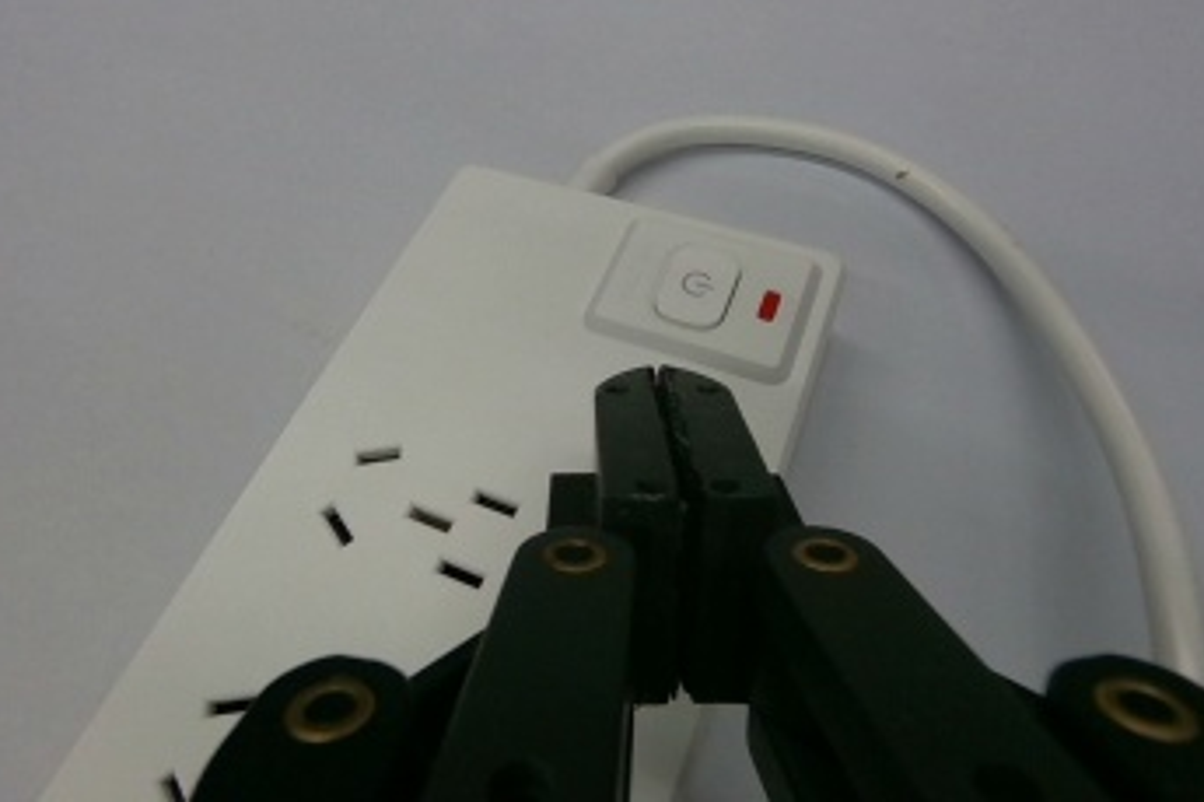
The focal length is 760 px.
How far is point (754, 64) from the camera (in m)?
0.213
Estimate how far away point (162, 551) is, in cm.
15.3
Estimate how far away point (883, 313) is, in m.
0.168
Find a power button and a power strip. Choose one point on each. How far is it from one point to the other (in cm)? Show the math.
Power button: pixel (701, 274), depth ≈ 14.4 cm
Power strip: pixel (558, 285), depth ≈ 14.8 cm
Gap across the image ≈ 2.7 cm
Depth gap = 14.8 - 14.4 = 0.4 cm
Distance = sqrt(gap across the image^2 + depth gap^2) = sqrt(2.7^2 + 0.4^2) = 2.7 cm
